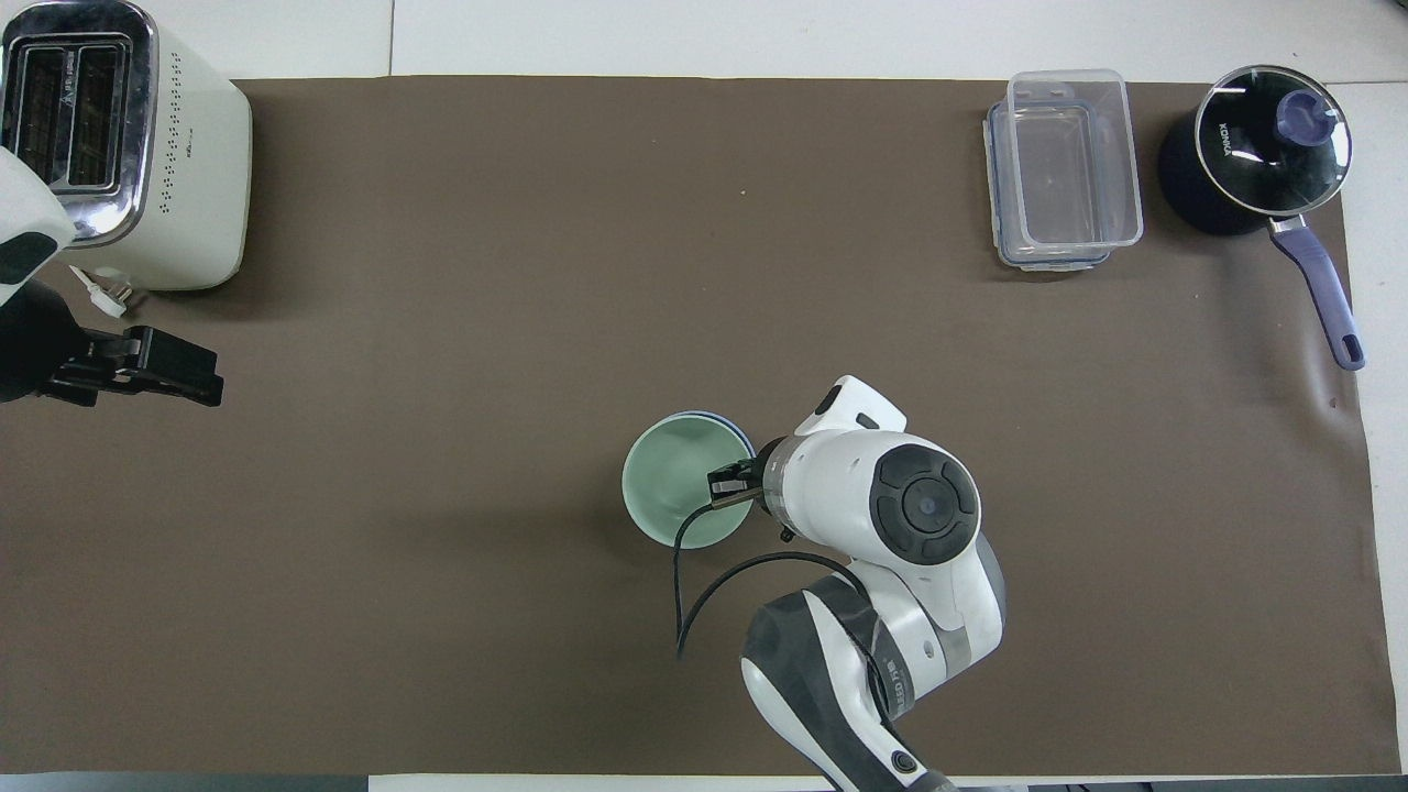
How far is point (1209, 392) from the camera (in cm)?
85.4
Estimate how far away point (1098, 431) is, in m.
0.849
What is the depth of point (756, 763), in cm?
81.2
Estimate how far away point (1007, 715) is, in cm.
81.8
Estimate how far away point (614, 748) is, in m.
0.813
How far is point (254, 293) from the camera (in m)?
0.877
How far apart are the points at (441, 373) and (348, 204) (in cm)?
23.0
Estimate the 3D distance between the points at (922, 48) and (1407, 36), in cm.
58.4
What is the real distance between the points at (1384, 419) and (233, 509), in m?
1.299
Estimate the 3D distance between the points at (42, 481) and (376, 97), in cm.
57.5
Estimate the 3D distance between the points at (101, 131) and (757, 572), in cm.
80.1
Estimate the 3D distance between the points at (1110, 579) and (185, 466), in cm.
104.2
